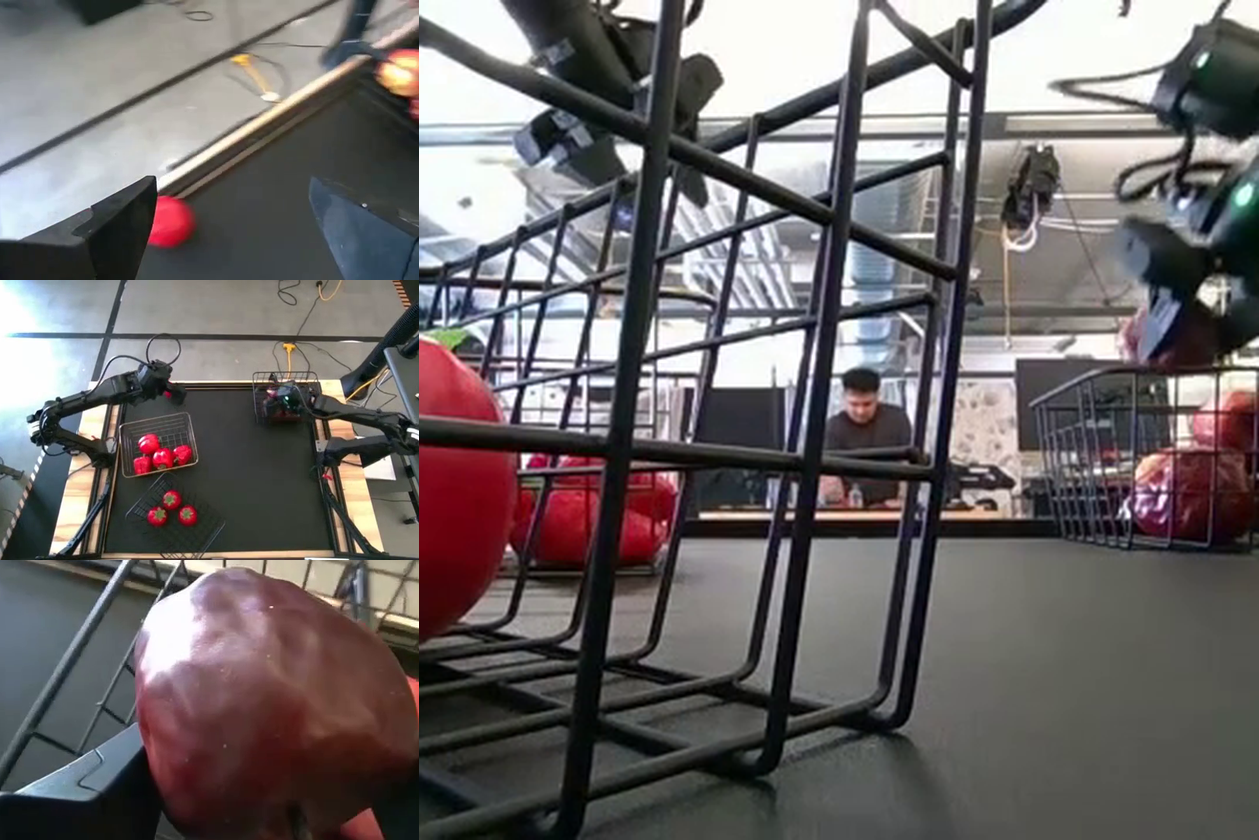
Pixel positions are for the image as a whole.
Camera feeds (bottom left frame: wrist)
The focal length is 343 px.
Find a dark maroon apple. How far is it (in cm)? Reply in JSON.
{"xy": [270, 711], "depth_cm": 6.0}
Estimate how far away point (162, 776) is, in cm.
6.8
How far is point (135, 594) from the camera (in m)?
0.32
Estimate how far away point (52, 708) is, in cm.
26.9
